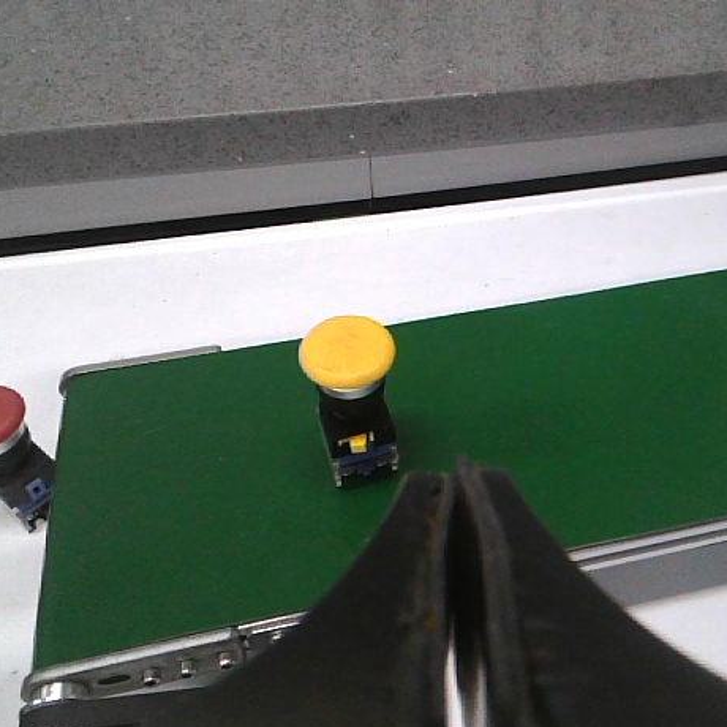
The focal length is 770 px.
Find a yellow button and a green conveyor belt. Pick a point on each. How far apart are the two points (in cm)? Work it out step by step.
Yellow button: pixel (348, 351), depth ≈ 29.9 cm
Green conveyor belt: pixel (636, 414), depth ≈ 37.6 cm
Difference across the image ≈ 13.3 cm
Depth difference = 37.6 - 29.9 = 7.7 cm
Straight-line distance = √(difference across the image² + depth difference²) = √(13.3² + 7.7²) = 15.4 cm
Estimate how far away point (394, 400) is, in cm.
38.2
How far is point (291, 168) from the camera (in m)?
0.56
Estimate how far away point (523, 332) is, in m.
0.41
